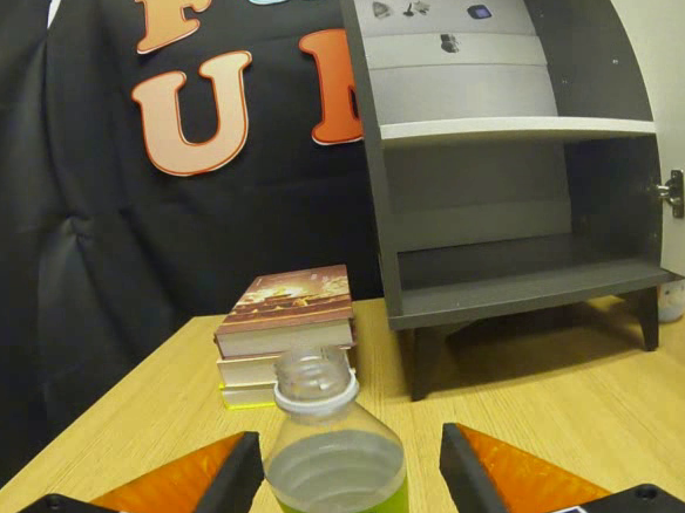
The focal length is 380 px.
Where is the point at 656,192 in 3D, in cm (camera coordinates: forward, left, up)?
(33.5, -38.5, 9.2)

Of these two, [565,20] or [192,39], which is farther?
[192,39]

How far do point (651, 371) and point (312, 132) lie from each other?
75.1cm

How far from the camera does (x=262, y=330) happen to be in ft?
1.465

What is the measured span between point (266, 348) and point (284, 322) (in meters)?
0.046

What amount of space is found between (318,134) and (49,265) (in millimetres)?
728

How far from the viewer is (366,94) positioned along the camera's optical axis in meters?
0.330

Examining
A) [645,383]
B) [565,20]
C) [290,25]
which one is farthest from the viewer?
[290,25]

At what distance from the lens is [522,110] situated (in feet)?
1.860

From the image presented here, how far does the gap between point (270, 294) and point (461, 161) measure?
1.271 feet

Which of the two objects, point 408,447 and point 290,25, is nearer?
point 408,447

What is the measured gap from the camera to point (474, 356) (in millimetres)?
482

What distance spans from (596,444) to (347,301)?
363mm

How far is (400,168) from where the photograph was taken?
0.575 m

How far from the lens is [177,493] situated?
84 millimetres

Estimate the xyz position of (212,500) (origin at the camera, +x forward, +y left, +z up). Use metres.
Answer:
(0.084, 0.039, -0.082)

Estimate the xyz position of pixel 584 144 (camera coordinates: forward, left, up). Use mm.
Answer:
(479, -382, 204)

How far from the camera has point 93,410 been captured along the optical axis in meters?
0.442

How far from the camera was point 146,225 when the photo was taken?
83.7 centimetres

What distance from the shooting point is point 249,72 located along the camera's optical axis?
70.4 centimetres

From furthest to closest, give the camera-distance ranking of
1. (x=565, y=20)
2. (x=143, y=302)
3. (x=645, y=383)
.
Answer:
(x=143, y=302) > (x=565, y=20) > (x=645, y=383)

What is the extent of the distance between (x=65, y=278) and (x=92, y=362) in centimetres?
25.6

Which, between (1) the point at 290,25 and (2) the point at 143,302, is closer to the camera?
(1) the point at 290,25
